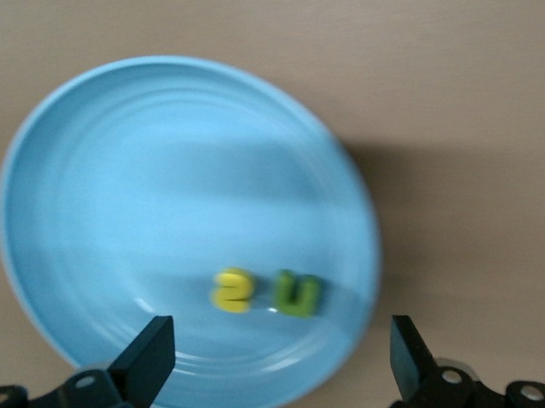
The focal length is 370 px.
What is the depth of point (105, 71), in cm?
16.6
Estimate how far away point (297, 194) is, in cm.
18.8
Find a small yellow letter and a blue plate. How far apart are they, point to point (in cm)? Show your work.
Small yellow letter: pixel (233, 294), depth ≈ 19.9 cm
Blue plate: pixel (161, 173), depth ≈ 19.4 cm
Difference in the image plane ≈ 7.5 cm
Depth difference = 19.9 − 19.4 = 0.5 cm
Straight-line distance = √(difference in the image plane² + depth difference²) = √(7.5² + 0.5²) = 7.5 cm
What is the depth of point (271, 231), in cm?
19.6
